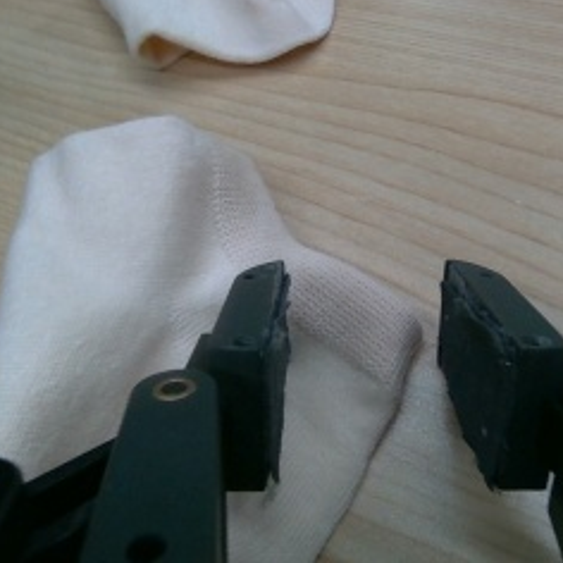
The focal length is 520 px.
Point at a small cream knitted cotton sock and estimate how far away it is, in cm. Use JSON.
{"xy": [242, 27], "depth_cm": 16.8}
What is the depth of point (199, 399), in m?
0.07
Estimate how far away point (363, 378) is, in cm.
11.1
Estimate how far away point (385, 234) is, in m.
0.13
